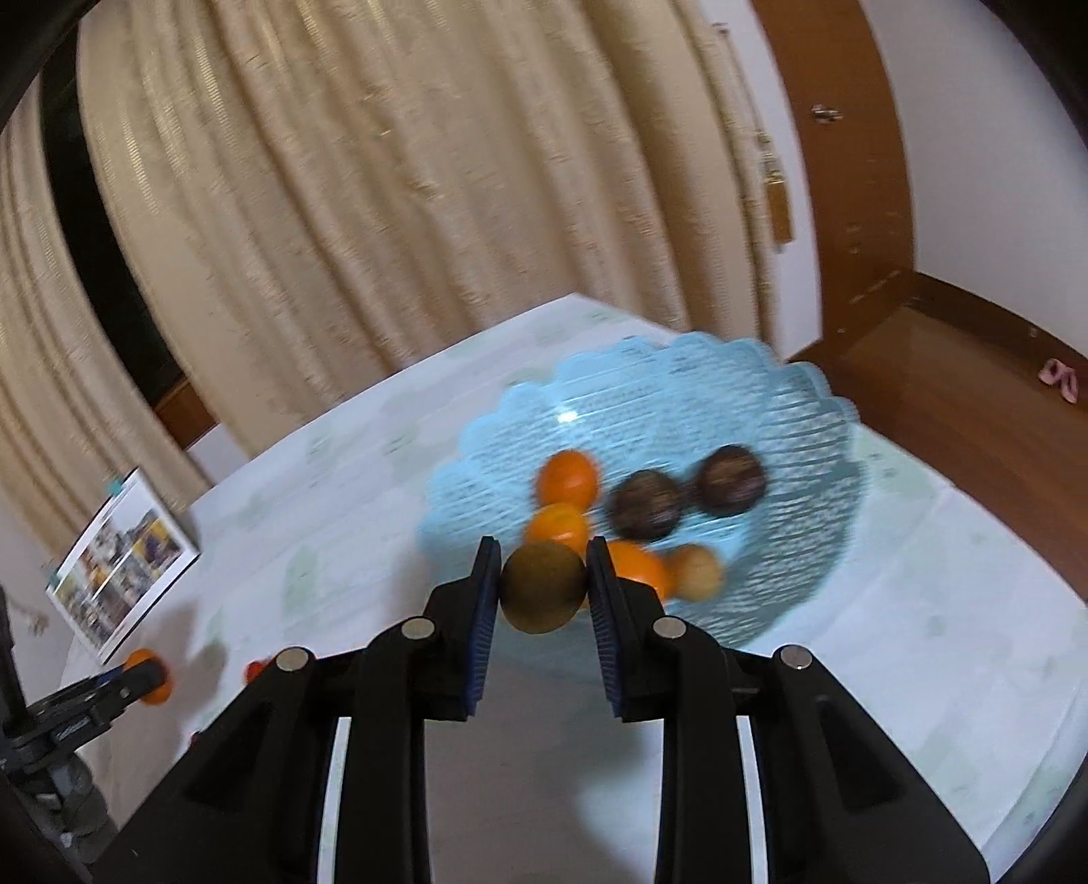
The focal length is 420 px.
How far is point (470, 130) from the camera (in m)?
0.585
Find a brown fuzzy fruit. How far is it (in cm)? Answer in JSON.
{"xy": [542, 590], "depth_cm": 11.1}
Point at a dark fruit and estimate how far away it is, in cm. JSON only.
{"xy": [647, 502], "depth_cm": 19.9}
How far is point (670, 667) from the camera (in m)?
0.069
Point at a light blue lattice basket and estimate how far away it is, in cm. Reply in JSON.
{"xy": [636, 403], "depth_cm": 27.1}
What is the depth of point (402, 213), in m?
0.601
